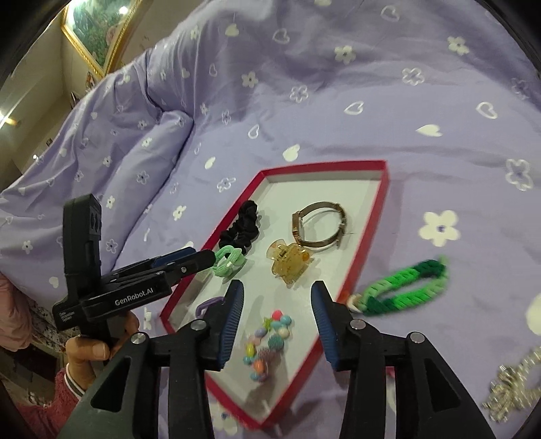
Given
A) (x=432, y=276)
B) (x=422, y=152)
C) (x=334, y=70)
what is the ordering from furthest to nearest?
(x=334, y=70) > (x=422, y=152) > (x=432, y=276)

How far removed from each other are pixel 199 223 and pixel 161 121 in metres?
0.601

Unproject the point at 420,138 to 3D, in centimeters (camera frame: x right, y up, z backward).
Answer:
(19.3, 12.5, -20.7)

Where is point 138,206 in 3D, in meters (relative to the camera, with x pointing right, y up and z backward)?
(-0.453, 0.085, -0.579)

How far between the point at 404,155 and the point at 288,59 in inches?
13.23

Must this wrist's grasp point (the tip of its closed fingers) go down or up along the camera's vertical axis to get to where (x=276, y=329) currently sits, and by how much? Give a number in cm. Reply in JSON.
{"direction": "down", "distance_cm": 5.2}

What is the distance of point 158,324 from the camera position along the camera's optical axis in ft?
0.885

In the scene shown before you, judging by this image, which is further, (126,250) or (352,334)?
(126,250)

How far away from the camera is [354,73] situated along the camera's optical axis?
0.300 m

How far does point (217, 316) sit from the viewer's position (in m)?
0.085

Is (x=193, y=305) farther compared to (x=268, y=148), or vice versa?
(x=268, y=148)

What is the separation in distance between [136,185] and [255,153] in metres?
0.443

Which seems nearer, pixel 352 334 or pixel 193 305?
pixel 352 334

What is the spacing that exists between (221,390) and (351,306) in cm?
14.3

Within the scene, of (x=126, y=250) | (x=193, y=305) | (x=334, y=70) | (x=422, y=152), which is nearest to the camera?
(x=422, y=152)

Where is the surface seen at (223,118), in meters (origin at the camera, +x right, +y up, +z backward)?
(-0.152, 0.333, -0.530)

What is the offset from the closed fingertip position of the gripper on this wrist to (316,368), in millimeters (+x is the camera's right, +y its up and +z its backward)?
(33, -76, -13)

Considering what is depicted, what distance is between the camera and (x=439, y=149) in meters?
0.184

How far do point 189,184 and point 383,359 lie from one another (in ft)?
1.827

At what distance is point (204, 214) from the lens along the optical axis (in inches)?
15.29

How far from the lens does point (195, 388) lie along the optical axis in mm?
46

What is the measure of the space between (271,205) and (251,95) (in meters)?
0.331

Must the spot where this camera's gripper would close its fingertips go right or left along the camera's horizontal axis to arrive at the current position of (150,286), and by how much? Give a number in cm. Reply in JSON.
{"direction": "left", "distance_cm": 9.7}

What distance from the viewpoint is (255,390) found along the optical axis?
147 millimetres

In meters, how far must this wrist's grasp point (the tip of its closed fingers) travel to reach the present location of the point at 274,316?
0.069

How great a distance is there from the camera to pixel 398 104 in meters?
0.248

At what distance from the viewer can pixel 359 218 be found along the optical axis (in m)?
0.212
